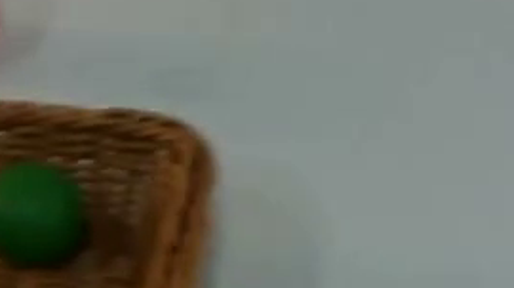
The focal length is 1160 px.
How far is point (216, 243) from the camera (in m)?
0.527
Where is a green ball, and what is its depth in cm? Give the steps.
Position in the image: (31, 205)
Edge pixels: (32, 163), (32, 266)
Size in the image = 266 - 163 = 103 px
Actual size ≈ 4.3 cm
Distance from the camera = focal length * actual size / size in the image = 1160 * 4.3 / 103 = 48.4 cm
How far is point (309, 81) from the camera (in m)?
0.601
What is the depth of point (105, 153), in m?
0.499
